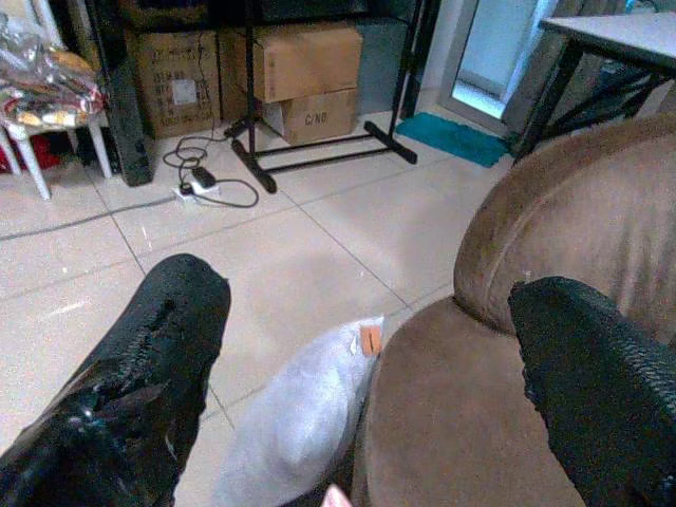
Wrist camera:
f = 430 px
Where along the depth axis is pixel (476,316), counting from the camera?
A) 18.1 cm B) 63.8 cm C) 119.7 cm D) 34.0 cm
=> B)
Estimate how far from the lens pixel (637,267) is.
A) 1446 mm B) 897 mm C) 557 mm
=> C)
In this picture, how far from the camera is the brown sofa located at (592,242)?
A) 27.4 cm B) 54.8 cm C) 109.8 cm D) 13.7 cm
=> B)
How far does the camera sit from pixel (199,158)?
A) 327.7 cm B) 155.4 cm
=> B)
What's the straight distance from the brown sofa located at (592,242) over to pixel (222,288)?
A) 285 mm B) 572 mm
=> B)
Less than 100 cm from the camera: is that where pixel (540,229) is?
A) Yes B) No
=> A)
